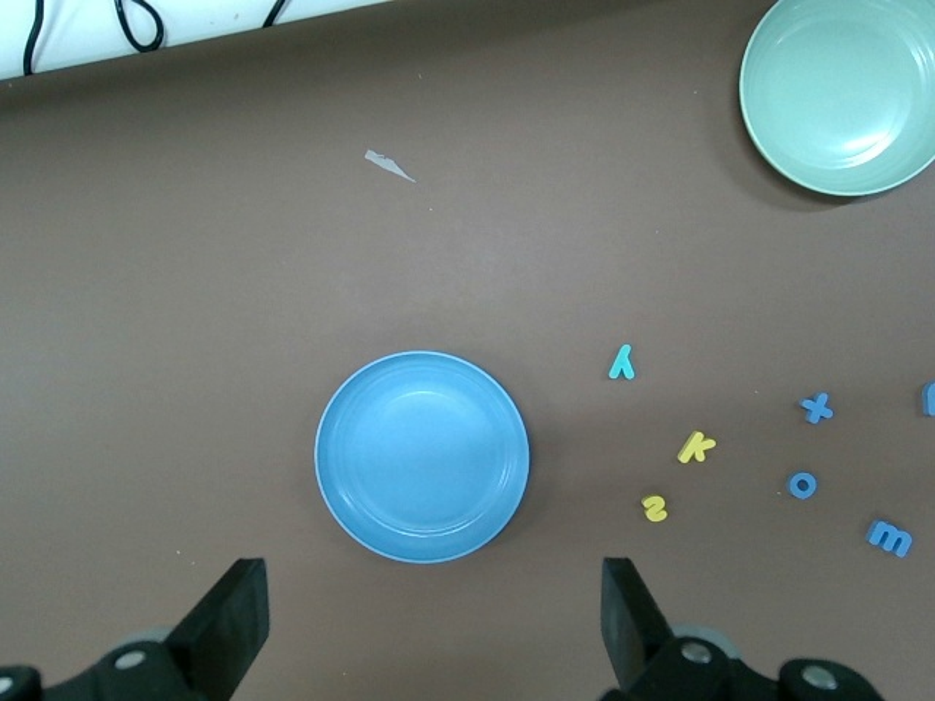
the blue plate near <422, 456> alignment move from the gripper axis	0.04 meters left, 0.07 meters down
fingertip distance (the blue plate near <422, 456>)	0.38 meters
